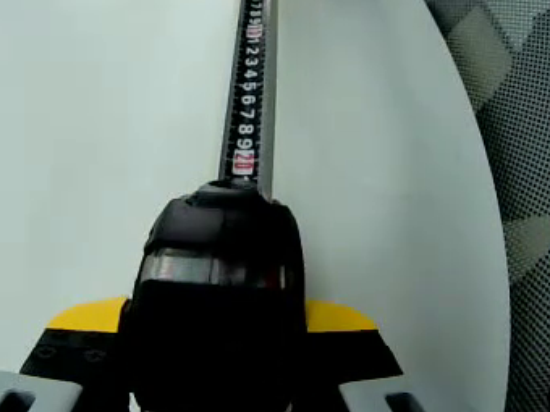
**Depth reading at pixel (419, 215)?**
Roughly 7.5 inches

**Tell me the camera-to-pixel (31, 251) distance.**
Roughly 5.9 inches

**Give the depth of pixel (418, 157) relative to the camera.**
Roughly 8.1 inches

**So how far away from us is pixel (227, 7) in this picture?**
Roughly 9.5 inches

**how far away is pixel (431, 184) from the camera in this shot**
Roughly 7.9 inches

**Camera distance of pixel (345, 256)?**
Roughly 7.0 inches

